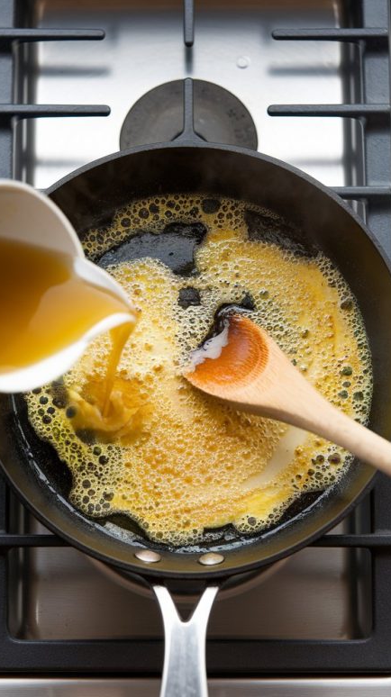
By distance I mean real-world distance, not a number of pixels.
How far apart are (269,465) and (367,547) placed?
99mm

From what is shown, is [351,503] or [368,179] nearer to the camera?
[351,503]

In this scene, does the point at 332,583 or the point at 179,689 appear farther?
the point at 332,583

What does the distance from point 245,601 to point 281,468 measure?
12cm

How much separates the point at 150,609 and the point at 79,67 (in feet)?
1.57

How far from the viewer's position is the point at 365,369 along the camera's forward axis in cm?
74

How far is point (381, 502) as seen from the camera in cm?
71

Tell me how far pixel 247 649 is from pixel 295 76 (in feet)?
1.64

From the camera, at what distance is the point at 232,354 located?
0.72 metres

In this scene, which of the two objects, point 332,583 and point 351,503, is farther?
point 332,583

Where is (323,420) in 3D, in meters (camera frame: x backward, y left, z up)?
(-0.63, -0.09, -0.05)

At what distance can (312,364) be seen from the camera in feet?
2.45

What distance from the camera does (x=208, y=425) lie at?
0.73 metres

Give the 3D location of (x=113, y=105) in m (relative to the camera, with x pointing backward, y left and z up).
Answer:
(-0.81, 0.07, 0.22)

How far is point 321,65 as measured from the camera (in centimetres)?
83

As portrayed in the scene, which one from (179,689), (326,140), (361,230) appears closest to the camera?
(179,689)

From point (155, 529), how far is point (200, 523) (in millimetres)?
36

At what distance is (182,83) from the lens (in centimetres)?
78

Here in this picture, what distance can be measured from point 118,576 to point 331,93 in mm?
465

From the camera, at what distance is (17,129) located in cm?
79

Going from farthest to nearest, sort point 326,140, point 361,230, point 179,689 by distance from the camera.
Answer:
point 326,140, point 361,230, point 179,689

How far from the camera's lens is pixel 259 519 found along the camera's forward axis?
72cm

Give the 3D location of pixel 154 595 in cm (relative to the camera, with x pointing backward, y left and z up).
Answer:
(-66, 3, -18)
